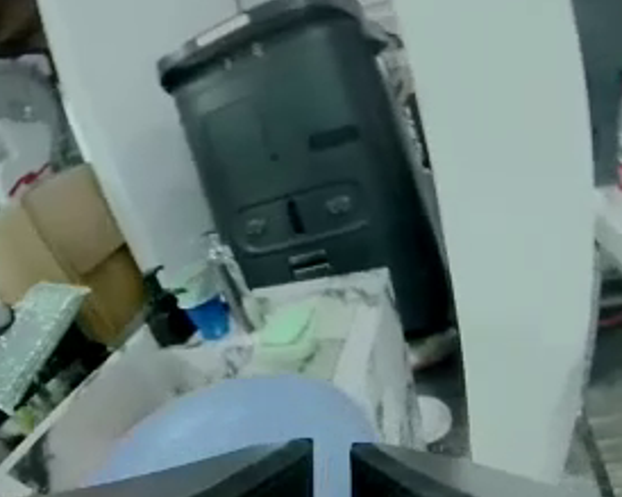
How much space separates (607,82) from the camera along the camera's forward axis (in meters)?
0.601

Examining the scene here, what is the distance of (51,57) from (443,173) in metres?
2.080

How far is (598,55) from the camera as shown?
587 mm

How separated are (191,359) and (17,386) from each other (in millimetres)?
345

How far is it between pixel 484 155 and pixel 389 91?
474 mm

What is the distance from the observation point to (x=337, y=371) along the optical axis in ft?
1.049

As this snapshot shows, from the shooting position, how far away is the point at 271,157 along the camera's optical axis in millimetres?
806

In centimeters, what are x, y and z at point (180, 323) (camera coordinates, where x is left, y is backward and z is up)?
(22.8, -56.8, -12.8)

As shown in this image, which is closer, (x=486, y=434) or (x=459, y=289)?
(x=459, y=289)

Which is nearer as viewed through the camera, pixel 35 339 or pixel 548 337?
pixel 35 339

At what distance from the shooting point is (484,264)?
448 mm

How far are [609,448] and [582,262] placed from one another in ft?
1.924

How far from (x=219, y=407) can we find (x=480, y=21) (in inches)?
19.29

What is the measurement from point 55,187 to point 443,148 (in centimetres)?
90.7

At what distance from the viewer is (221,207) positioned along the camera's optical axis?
35.94 inches

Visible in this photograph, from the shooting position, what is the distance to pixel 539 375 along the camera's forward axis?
19.21 inches

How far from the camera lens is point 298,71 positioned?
719mm

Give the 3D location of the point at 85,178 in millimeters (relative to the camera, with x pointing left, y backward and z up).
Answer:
(628, -861, 202)

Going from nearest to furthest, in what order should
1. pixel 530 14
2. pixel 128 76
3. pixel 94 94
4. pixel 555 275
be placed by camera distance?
pixel 530 14
pixel 555 275
pixel 94 94
pixel 128 76

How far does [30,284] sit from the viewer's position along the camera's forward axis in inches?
33.31

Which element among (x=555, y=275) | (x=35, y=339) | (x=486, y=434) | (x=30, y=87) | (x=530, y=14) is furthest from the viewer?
(x=30, y=87)

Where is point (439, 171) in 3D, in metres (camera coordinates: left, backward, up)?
(-0.164, -0.420, 0.101)

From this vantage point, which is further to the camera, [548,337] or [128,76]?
[128,76]
